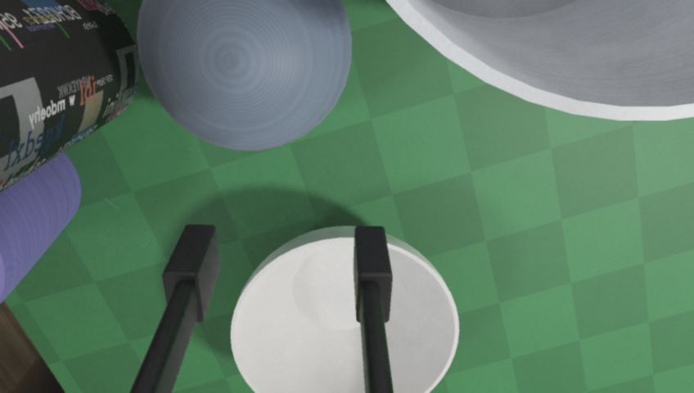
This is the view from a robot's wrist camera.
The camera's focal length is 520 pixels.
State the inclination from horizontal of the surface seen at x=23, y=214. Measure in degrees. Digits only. 87
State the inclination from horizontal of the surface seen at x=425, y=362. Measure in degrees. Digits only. 73
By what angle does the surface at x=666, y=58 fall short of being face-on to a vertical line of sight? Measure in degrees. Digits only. 83
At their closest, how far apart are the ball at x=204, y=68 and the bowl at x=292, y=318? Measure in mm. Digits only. 37
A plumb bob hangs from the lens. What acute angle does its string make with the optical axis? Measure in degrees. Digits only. 23
